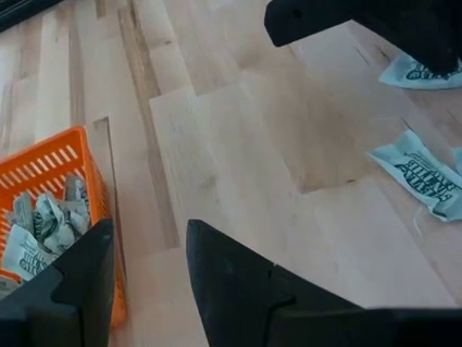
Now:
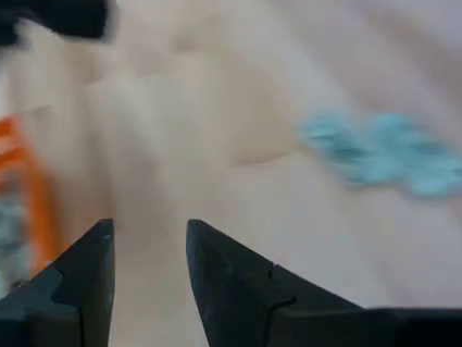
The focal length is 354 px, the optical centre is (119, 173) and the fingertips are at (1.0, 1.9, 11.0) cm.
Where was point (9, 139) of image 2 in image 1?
[72, 149]
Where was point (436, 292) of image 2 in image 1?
out of view
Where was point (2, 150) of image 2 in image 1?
[66, 159]
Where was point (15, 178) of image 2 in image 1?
[79, 187]
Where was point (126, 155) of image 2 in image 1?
[188, 171]
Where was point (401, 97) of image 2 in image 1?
out of view
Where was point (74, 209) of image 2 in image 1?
[133, 220]
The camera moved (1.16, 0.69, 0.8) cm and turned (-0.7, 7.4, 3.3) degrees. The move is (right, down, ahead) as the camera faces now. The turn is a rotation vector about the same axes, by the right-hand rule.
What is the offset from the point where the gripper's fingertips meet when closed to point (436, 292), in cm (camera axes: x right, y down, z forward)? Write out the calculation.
Same point in image 1: out of view, so can't triangulate
Depth by eye ≈ 17.3 cm
Right of the camera ≈ 15.7 cm
Down from the camera ≈ 5.9 cm
Offset = (right, down, depth) - fingertips = (15.7, 5.9, 17.3) - (1.0, 1.9, 11.0) = (14.7, 4.0, 6.3) cm
Would the fingertips close on that exact spot? no
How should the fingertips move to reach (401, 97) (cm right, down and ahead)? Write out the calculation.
Same point in image 1: out of view, so can't triangulate
Depth by eye ≈ 22.7 cm
Right of the camera ≈ 18.4 cm
Down from the camera ≈ -4.9 cm
Offset = (right, down, depth) - fingertips = (18.4, -4.9, 22.7) - (1.0, 1.9, 11.0) = (17.4, -6.8, 11.7) cm
Would the fingertips close on that exact spot? no
